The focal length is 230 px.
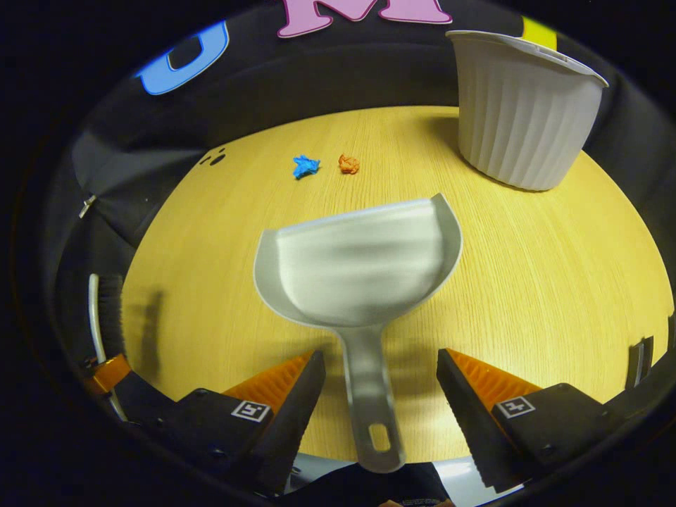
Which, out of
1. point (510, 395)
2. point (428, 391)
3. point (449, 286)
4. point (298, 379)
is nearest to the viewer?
point (510, 395)

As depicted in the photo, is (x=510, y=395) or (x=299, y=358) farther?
(x=299, y=358)

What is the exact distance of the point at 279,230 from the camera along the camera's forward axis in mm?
266

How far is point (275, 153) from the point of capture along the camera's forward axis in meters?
0.416

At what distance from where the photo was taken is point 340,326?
18.2 cm

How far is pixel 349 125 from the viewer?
41.5cm

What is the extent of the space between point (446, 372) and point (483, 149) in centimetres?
28.4

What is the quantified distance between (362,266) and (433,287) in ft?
0.234

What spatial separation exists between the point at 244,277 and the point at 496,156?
1.150 feet

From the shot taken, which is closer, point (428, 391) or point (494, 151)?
point (428, 391)

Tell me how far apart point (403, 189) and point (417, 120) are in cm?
26.9

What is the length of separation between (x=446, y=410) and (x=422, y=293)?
0.122m

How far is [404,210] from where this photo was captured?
0.234m

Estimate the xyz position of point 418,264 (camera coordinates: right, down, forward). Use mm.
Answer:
(74, 11, 199)

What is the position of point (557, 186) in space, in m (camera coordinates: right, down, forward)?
(0.325, -0.123, 0.203)

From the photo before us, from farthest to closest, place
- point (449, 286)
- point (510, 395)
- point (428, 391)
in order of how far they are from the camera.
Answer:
point (449, 286), point (428, 391), point (510, 395)

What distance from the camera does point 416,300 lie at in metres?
0.180

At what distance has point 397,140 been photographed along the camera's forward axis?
0.337 m

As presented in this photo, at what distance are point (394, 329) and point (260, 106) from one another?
2.157 ft

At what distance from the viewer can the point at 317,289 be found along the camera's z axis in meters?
0.215

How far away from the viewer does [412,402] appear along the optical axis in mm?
137

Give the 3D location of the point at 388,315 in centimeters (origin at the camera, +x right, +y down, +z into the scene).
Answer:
(4.2, 6.0, 18.1)

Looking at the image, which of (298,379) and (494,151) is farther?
(494,151)
